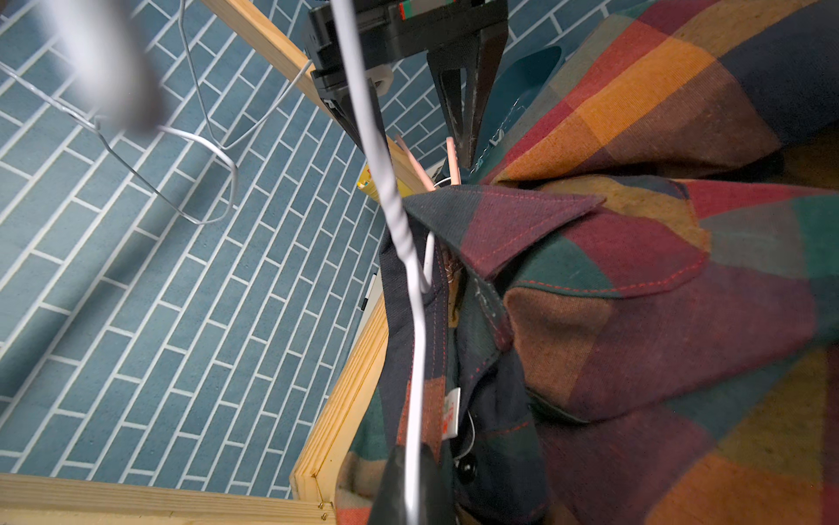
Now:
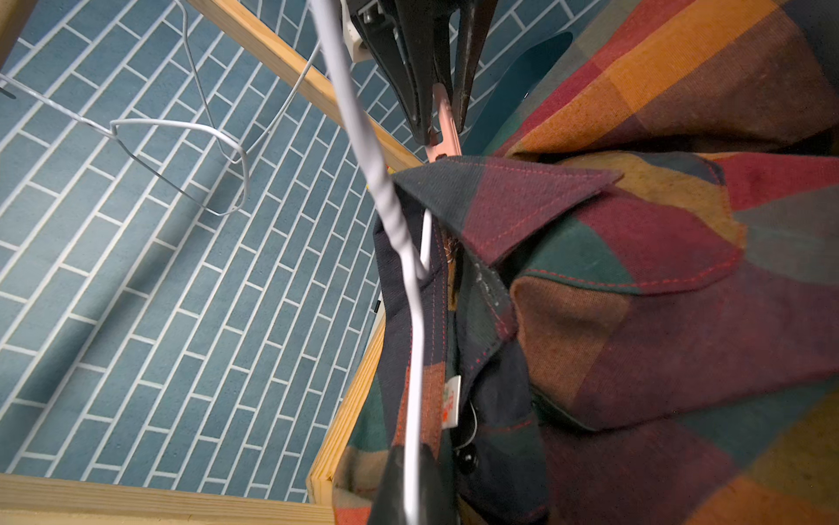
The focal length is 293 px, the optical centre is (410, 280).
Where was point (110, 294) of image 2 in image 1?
[86, 284]
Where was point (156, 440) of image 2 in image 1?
[132, 436]
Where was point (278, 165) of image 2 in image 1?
[267, 158]
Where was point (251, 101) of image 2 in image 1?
[240, 92]
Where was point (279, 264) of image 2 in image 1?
[266, 258]
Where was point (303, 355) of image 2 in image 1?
[288, 351]
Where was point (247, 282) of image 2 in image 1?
[232, 276]
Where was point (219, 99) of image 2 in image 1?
[207, 87]
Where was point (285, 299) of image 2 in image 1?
[271, 294]
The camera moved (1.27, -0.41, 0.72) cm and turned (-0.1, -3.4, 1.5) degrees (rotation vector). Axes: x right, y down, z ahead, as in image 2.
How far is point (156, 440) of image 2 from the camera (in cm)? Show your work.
Same point in image 1: (132, 436)
Lens distortion: small, but non-square pixels can throw off triangulation
Depth ≈ 50.0 cm
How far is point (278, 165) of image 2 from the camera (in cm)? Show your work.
Same point in image 1: (267, 158)
Lens distortion: small
Corrected for the turn = (267, 158) rotated by (0.1, 3.4, -1.5) degrees = (285, 164)
Parallax in x = 285 - 278 = 7 px, too small to triangulate
Depth ≈ 67.5 cm
